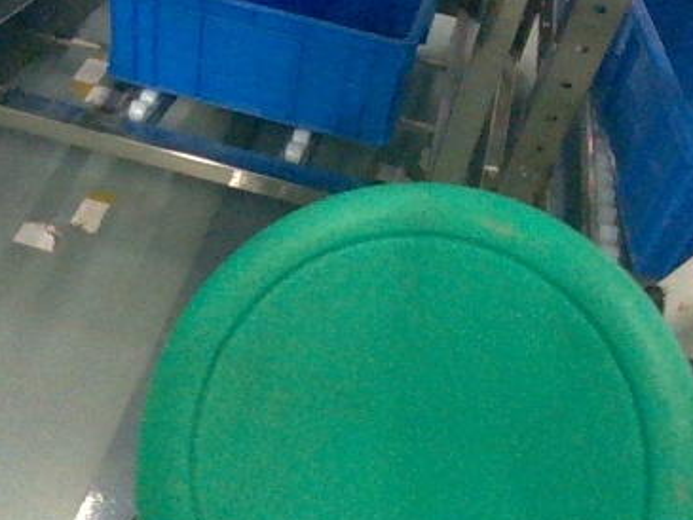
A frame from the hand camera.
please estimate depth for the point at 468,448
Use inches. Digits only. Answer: 2.6
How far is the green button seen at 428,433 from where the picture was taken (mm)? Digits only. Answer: 65
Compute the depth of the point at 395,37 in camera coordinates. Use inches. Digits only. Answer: 49.1
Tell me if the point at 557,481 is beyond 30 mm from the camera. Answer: yes
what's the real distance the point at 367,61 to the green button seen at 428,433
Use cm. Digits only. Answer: 94.4
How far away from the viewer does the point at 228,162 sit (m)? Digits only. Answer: 1.004
